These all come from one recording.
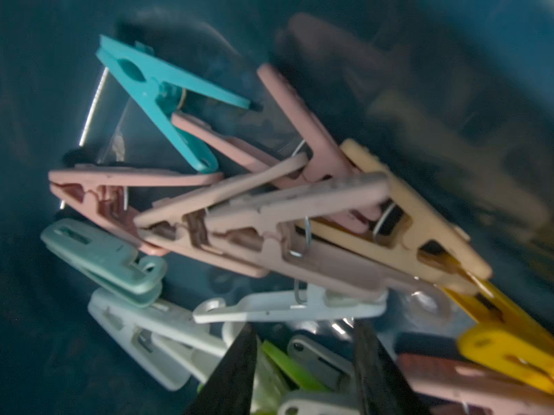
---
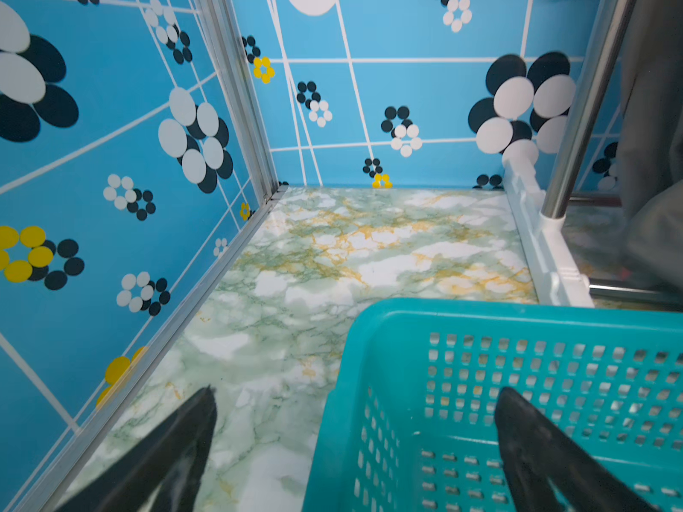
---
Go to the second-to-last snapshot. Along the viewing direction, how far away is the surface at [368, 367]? Close to 0.072m.
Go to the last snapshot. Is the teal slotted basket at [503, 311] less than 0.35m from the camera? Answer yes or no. Yes
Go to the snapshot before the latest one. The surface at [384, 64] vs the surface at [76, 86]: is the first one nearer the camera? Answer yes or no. Yes
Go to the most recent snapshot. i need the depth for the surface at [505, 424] Around 0.091m.
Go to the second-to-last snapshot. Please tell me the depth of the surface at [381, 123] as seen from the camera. The depth is 0.074m.
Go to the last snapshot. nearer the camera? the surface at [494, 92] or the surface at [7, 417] The surface at [7, 417] is closer to the camera.
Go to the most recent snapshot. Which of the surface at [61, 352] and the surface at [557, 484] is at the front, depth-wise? Going with the surface at [557, 484].
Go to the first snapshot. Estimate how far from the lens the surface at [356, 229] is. I'd estimate 0.068m.
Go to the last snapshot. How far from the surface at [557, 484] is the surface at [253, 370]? The distance is about 0.263m.
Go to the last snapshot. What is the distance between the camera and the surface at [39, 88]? That's 0.254m.
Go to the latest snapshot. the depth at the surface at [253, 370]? That's 0.288m.
